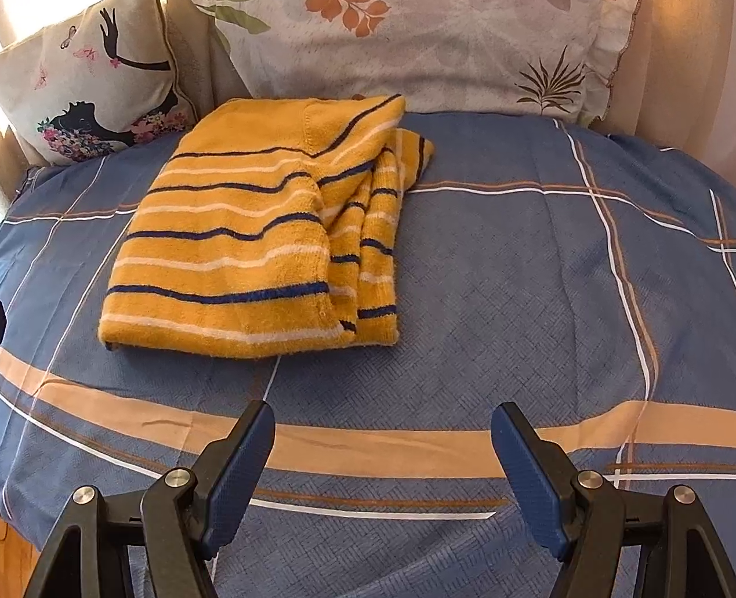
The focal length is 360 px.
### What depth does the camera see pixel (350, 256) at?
It's roughly 19.4 centimetres from the lens.

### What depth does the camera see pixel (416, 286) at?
It's roughly 22.7 centimetres from the lens.

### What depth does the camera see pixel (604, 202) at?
It's roughly 25.0 centimetres from the lens.

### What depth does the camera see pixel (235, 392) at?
It's roughly 19.6 centimetres from the lens.

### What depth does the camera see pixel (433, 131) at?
It's roughly 34.0 centimetres from the lens.

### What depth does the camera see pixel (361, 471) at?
It's roughly 16.5 centimetres from the lens.

